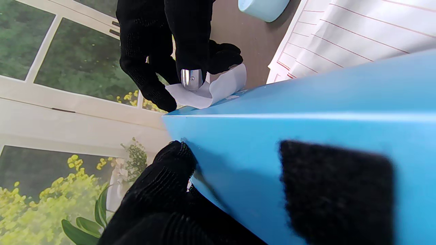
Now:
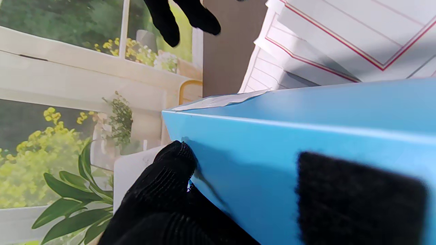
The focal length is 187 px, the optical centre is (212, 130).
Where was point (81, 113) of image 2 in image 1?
[101, 159]
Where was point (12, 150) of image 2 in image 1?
[35, 197]
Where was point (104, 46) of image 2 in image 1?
[125, 98]
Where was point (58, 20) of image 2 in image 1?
[87, 77]
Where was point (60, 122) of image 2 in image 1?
[82, 169]
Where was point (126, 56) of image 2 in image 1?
[143, 106]
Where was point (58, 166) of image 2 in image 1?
[76, 213]
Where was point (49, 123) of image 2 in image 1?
[72, 170]
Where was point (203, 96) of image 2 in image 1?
hidden
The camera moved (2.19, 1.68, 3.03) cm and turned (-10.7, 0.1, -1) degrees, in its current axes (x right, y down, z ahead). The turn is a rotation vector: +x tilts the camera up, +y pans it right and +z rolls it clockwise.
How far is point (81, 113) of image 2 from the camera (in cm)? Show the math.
Same point in image 1: (101, 159)
Lens distortion: small
Corrected for the turn = (101, 159) rotated by (10.7, -0.1, 1) degrees = (102, 122)
Disparity in x = 102 - 81 = 21 px
Pixels from centre = 102 - 212 = -110 px
Depth = (focal length * move right - pixels from centre * move ahead) / disparity = (187 * 2.19 - (-110) * 3.03) / 21 = (409.53 - (-333.3)) / 21 = 742.83 / 21 = 35.4 cm
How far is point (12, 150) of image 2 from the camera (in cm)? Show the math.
Same point in image 1: (35, 197)
Lens distortion: too large to triangulate
Depth: about 29.7 cm
